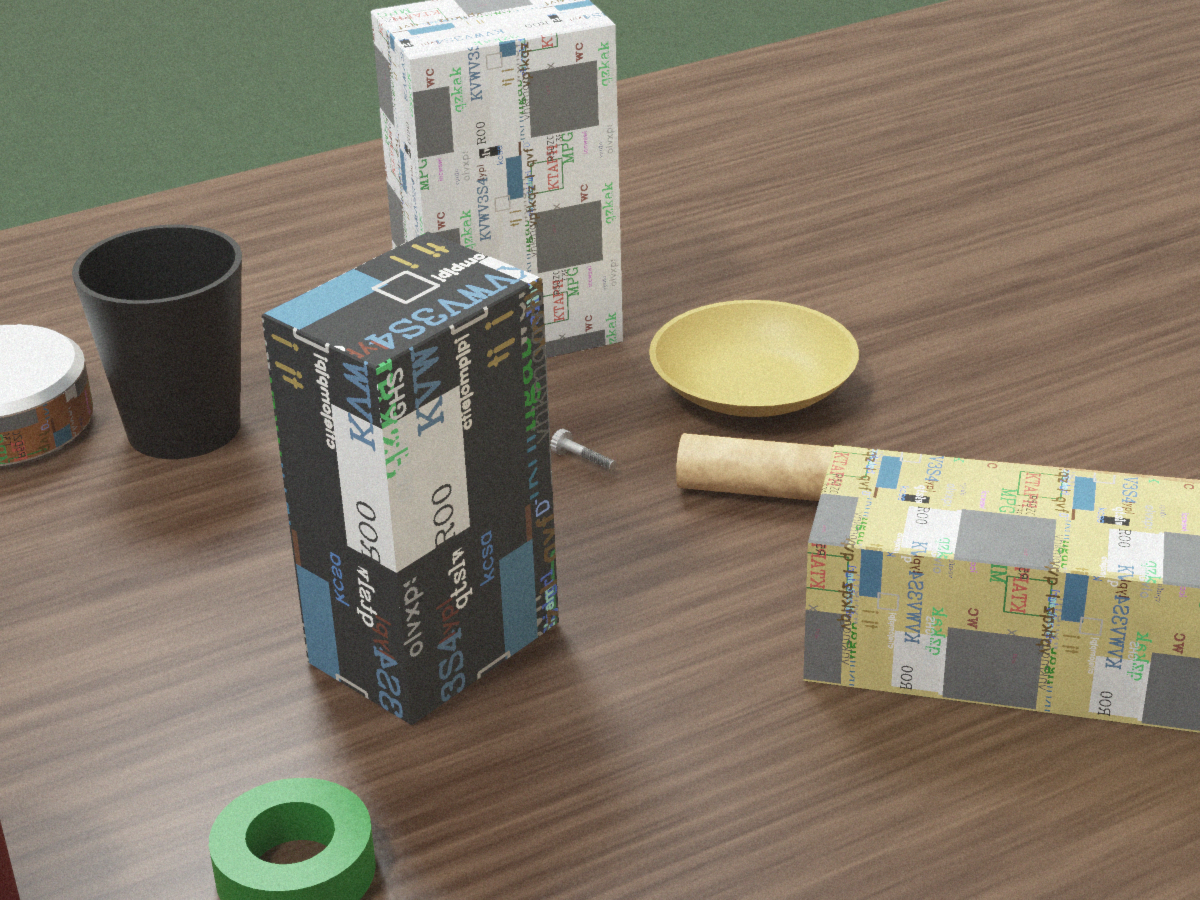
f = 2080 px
the bowl located at (x=754, y=356) depth value	104.4 cm
which nearer the point at (x=564, y=305) or the point at (x=527, y=316)	the point at (x=527, y=316)
the point at (x=564, y=305) to the bowl located at (x=754, y=356) dist	9.9 cm
measured depth of the point at (x=127, y=372)	95.6 cm
the box located at (x=510, y=146) depth	98.5 cm
the cup located at (x=168, y=339) distance from viewpoint	94.1 cm
